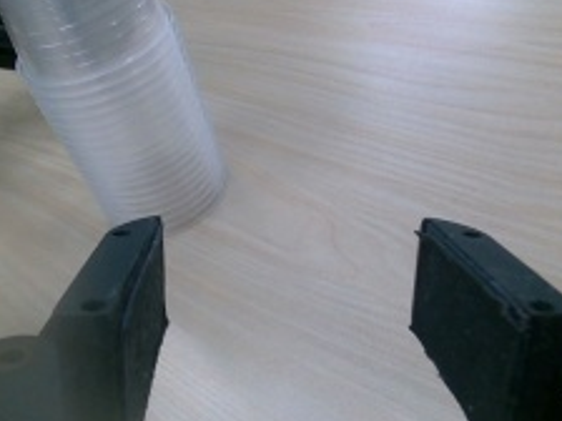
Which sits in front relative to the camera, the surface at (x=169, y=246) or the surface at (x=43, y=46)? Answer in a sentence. The closer one is the surface at (x=43, y=46).
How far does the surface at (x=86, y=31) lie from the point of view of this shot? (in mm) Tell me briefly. Estimated at 201 millimeters.
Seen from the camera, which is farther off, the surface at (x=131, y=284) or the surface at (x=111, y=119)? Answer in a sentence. The surface at (x=111, y=119) is the farther one.
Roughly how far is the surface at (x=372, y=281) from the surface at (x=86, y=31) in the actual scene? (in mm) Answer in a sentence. That's roughly 149 millimeters.
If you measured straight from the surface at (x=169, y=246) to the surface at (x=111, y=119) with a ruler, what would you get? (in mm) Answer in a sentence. I get 71 millimeters.
